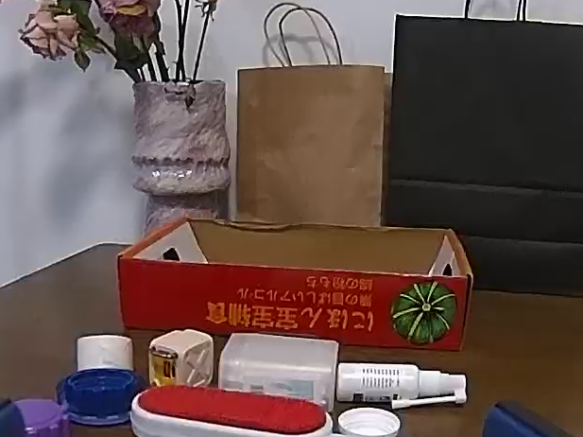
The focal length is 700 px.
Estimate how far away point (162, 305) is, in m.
0.66
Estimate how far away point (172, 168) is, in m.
0.89
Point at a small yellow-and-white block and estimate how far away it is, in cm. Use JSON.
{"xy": [181, 358], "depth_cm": 51.0}
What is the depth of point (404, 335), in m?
0.62
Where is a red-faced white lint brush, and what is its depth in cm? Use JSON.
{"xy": [255, 423], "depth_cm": 41.7}
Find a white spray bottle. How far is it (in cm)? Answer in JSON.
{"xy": [402, 382], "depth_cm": 49.9}
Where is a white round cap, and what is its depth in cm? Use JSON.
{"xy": [368, 423], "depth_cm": 44.2}
